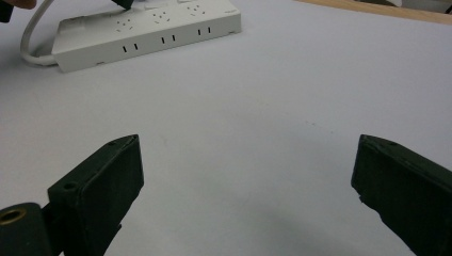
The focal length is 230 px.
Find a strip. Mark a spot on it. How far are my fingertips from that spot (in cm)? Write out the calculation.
Where the fingertips would meet: pixel (243, 141), depth: about 11.2 cm
Strip: pixel (149, 26), depth: about 26.5 cm
Ahead = object depth - fingertip depth = 26.5 - 11.2 = 15.3 cm
Right of the fingertips: about -9.6 cm
Down from the fingertips: about -12.3 cm
Distance = sqrt(ahead^2 + right^2 + down^2) = sqrt(15.3^2 + (-9.6)^2 + (-12.3)^2) = 21.9 cm
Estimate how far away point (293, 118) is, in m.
0.19
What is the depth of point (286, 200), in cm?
14.4
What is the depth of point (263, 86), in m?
0.22
